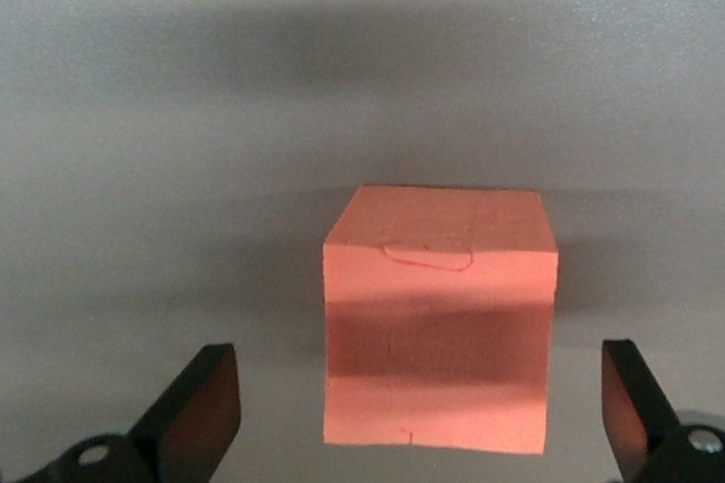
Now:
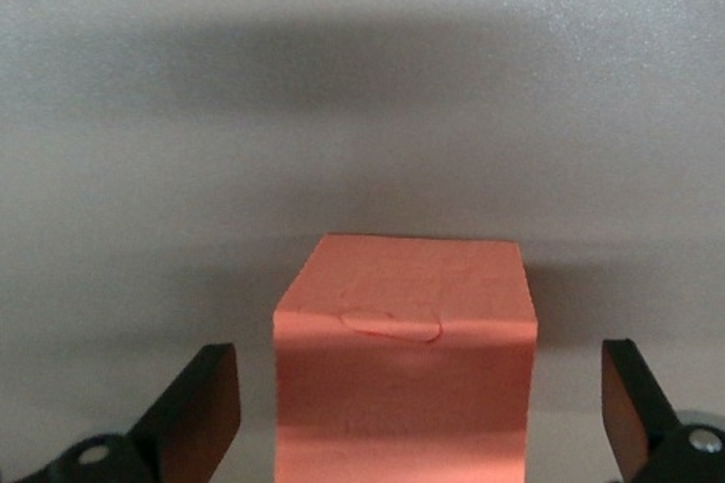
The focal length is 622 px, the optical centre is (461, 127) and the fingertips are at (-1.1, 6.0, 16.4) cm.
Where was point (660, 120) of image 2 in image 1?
[670, 76]
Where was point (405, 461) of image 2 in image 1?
[442, 394]
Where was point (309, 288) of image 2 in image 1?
[353, 226]
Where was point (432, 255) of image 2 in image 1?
[461, 201]
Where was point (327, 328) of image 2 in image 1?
[370, 259]
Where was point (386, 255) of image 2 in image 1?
[418, 201]
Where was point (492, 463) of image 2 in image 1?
[516, 397]
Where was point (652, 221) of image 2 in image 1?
[663, 171]
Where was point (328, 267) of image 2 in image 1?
[367, 210]
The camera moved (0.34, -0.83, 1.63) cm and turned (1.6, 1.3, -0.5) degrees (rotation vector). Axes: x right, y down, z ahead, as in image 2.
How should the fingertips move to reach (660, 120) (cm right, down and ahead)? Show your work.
In image 1: (670, 76)
Lens distortion: small
With the camera's turn undone = (670, 76) rotated by (-1.6, -1.3, 0.5) degrees = (654, 96)
Parallax in y = 96 - 120 = -24 px
Pixels from centre = 96 - 127 = -31 px
Depth = (focal length * move down - pixels from centre * move ahead) / parallax = (622 * (-0.83) - (-31) * 1.63) / (-24) = (-516.26 - (-50.53)) / (-24) = -465.73 / (-24) = 19.4 cm
Right of the camera = (x - centre x) * depth / focal length = (660 - 461) * 19.4 / 622 = 6.2 cm
Down from the camera = (y - centre y) * depth / focal length = (120 - 127) * 19.4 / 622 = -0.2 cm
From the fingertips = (right, down, depth) - fingertips = (6.2, -0.2, 19.4) - (-1.1, 6.0, 16.4) = (7.3, -6.2, 3.0) cm
Between the fingers? no
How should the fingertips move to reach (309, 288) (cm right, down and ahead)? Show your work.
In image 1: (353, 226)
Lens distortion: small
With the camera's turn undone = (353, 226) rotated by (-1.6, -1.3, 0.5) degrees = (337, 243)
Parallax in y = 243 - 288 = -45 px
Pixels from centre = 243 - 127 = 116 px
Depth = (focal length * move down - pixels from centre * move ahead) / parallax = (622 * (-0.83) - 116 * 1.63) / (-45) = (-516.26 - 189.08) / (-45) = -705.34 / (-45) = 15.7 cm
Right of the camera = (x - centre x) * depth / focal length = (309 - 461) * 15.7 / 622 = -3.8 cm
Down from the camera = (y - centre y) * depth / focal length = (288 - 127) * 15.7 / 622 = 4.1 cm
From the fingertips = (right, down, depth) - fingertips = (-3.8, 4.1, 15.7) - (-1.1, 6.0, 16.4) = (-2.7, -1.9, -0.7) cm
Between the fingers? no
